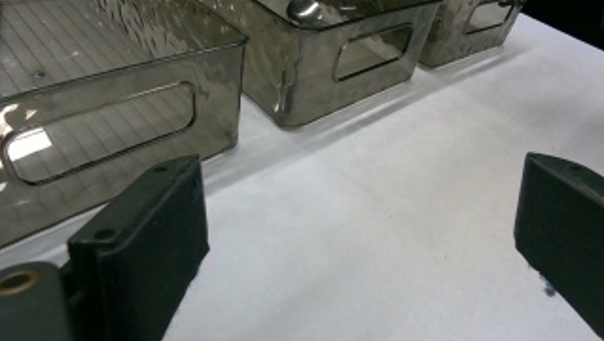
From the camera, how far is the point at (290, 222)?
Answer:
around 23.2 cm
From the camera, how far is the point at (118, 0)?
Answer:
around 32.8 cm
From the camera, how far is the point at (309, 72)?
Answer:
around 25.8 cm
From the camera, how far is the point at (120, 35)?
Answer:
around 34.1 cm
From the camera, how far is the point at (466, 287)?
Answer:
around 21.7 cm
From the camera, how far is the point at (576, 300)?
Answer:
around 7.7 cm
